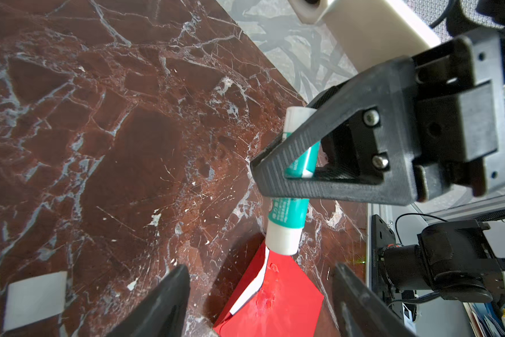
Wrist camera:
Suppose someone insists the wide envelope is not closer to the camera than the white cap located at <283, 237>. Are they right or wrong?
Right.
If a second camera were placed far out along the first camera's view direction, facing back at it, which object would it see as closer, the wide envelope or the white cap located at <283, 237>?
The wide envelope.
Pushing a blind up over this picture from the bottom, which disappears first: the wide envelope or the white cap located at <283, 237>?
The wide envelope.
Trimming the image from the top edge downward, which of the wide envelope or the white cap located at <283, 237> stays visible longer?
The wide envelope.
